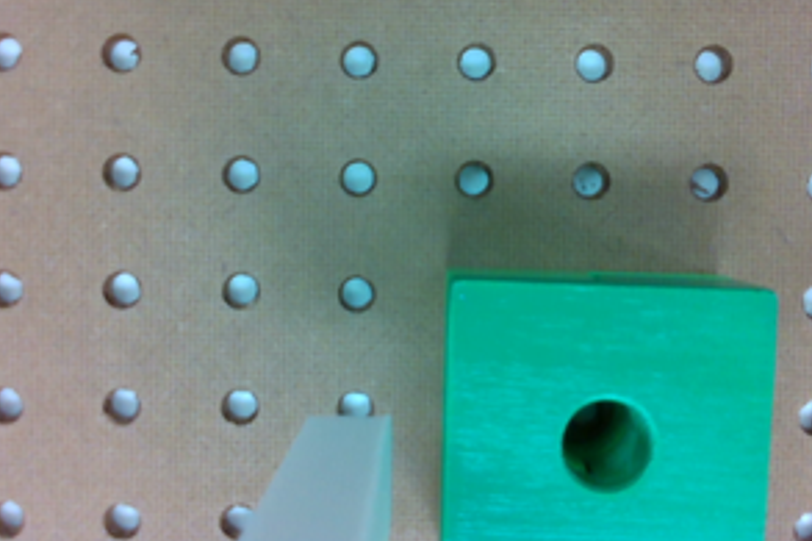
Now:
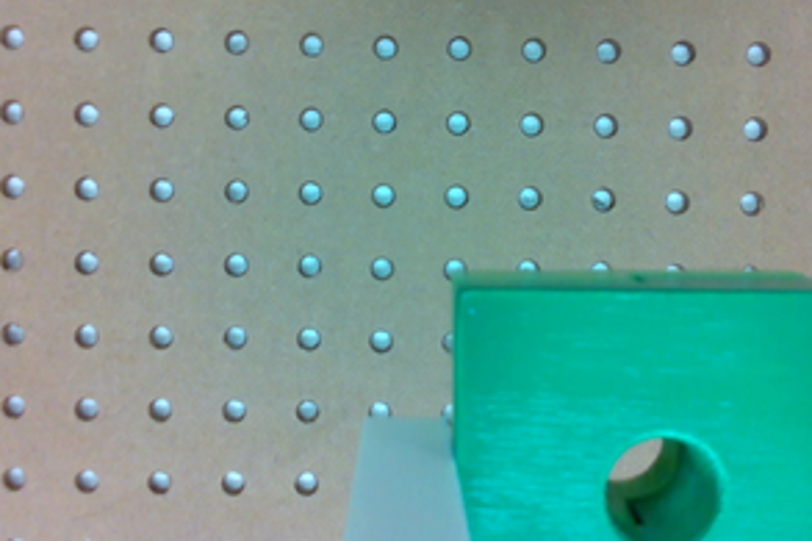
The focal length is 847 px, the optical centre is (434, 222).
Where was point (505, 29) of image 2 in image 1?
out of view
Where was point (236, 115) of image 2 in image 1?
[122, 50]
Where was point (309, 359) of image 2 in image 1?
[241, 438]
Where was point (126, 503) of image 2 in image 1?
out of view
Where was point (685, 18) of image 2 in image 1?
out of view
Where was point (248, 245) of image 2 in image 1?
[141, 258]
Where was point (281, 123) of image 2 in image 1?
[192, 62]
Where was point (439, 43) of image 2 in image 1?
out of view
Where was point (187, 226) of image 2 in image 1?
[43, 228]
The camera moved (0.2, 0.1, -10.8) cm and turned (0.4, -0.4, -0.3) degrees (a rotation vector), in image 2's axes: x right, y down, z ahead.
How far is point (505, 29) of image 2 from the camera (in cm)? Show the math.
Same point in image 1: out of view, so can't triangulate
Estimated depth ≈ 28.9 cm
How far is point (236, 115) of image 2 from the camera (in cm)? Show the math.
Same point in image 1: (122, 50)
Lens distortion: small
Without the rotation = (122, 50) rotated by (-0.4, 0.4, 0.3) degrees = (130, 55)
Disparity in x = 130 − 236 = -106 px
Pixels from centre = 130 − 434 = -304 px
Depth = (focal length × move right − pixels from centre × move ahead) / disparity = (847 × 0.2 − (-304) × (-10.8)) / (-106) = (169.4 − 3283.2) / (-106) = -3113.8 / (-106) = 29.4 cm
